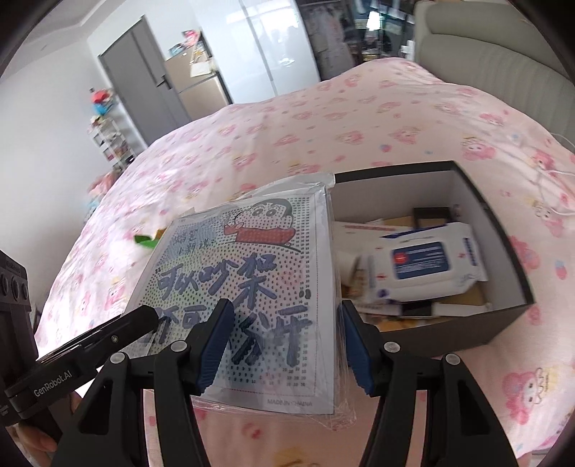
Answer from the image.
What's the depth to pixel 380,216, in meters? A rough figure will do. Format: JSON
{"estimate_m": 0.34}

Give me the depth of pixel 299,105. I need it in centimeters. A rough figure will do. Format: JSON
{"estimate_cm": 84}

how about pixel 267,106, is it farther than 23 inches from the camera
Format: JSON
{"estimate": true}

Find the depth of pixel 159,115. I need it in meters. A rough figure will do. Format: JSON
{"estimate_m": 2.08}

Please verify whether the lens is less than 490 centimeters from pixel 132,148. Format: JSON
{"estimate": true}

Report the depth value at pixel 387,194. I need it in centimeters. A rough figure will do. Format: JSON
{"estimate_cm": 31}

